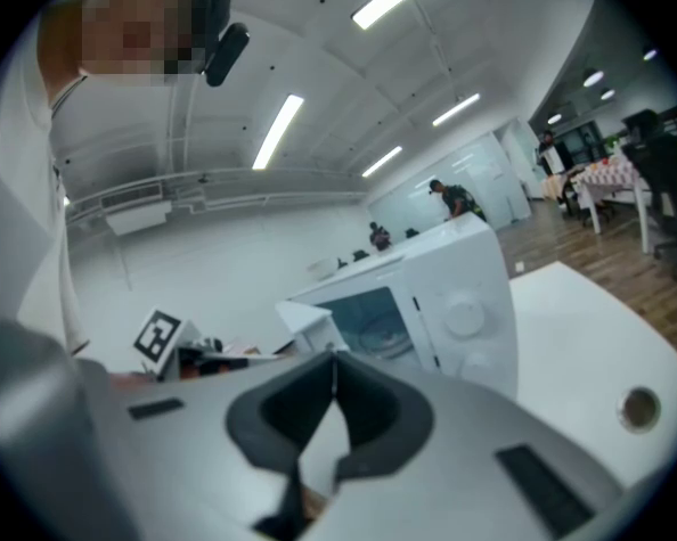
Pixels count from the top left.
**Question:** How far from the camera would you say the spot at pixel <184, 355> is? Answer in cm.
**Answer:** about 12.2 cm

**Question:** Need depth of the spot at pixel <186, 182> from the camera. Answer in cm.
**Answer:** about 204.7 cm

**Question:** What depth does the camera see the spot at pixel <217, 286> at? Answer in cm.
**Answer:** about 247.1 cm

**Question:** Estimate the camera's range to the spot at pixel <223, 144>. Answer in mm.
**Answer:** about 2147 mm

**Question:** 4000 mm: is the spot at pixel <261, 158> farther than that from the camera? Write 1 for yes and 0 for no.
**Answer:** 0

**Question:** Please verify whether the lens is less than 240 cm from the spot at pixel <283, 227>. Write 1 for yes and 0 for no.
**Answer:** 0

